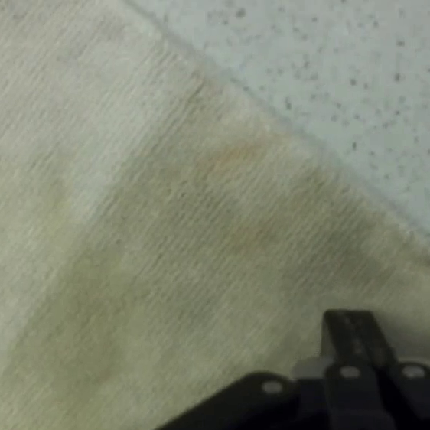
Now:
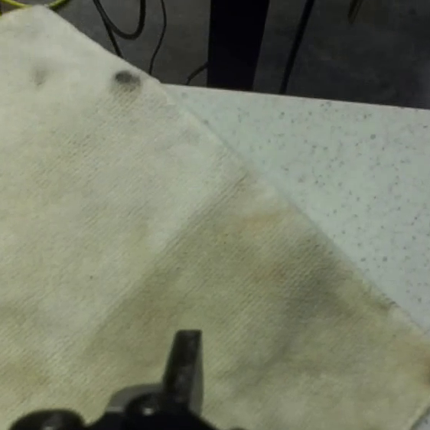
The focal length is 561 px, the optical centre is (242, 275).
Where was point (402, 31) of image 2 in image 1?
out of view
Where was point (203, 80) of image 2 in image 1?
out of view
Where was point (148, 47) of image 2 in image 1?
out of view
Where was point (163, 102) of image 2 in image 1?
out of view
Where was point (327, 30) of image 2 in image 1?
out of view
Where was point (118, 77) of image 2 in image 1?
out of view
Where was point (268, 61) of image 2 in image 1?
out of view
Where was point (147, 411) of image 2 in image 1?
on the gripper
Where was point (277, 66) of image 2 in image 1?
out of view
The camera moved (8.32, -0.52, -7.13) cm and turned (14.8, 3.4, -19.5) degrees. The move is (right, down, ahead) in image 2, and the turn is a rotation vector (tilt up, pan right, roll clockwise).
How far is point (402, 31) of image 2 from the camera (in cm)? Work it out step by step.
Same point in image 1: out of view, so can't triangulate
Estimated depth: about 125.7 cm
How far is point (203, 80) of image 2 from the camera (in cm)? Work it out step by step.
Same point in image 1: out of view, so can't triangulate
Estimated depth: about 116.2 cm
